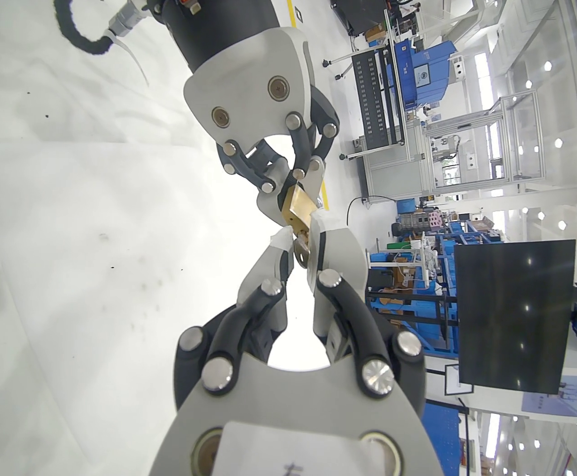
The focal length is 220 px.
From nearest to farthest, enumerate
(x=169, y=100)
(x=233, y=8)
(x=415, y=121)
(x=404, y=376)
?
(x=404, y=376)
(x=233, y=8)
(x=169, y=100)
(x=415, y=121)

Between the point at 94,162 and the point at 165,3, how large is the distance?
0.174m

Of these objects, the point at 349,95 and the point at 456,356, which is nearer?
the point at 456,356

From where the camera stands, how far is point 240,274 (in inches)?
13.63

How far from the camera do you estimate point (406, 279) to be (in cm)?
299.2

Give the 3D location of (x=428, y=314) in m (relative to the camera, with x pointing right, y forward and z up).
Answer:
(1.652, 2.501, -0.900)

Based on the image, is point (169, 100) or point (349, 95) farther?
point (349, 95)

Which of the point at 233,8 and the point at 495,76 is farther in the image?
the point at 495,76

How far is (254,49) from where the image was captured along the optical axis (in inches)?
3.83

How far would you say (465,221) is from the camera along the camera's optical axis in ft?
17.426

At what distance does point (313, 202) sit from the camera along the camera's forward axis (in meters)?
0.156

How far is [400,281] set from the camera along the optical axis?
3.015 m

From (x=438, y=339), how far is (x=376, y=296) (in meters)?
0.961

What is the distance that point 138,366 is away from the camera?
22.4 cm

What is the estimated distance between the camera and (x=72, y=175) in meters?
0.185

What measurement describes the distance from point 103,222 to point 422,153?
3328 millimetres

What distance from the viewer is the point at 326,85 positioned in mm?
2479

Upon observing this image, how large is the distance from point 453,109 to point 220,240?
6.854 m

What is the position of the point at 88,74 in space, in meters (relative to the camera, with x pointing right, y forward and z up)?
(-0.202, 0.191, 0.165)

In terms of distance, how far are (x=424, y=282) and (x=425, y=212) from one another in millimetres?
3437

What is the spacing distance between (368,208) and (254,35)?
380.4 cm

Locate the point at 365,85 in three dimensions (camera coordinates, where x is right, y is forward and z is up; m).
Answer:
(0.905, 2.379, 1.783)

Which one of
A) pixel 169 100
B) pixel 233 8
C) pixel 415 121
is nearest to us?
pixel 233 8
